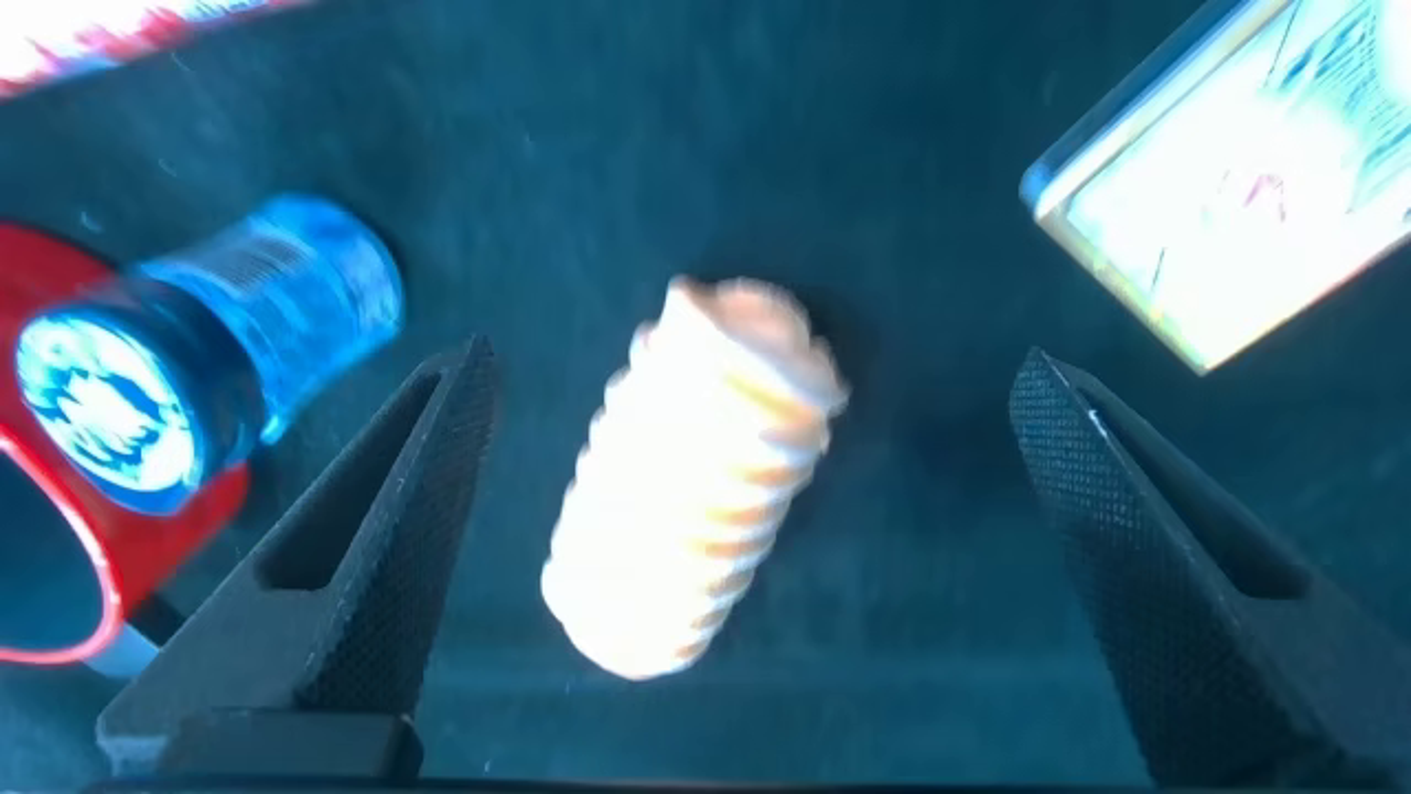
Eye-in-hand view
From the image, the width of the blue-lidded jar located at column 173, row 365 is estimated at 5 cm.
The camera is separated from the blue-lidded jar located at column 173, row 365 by 15 cm.
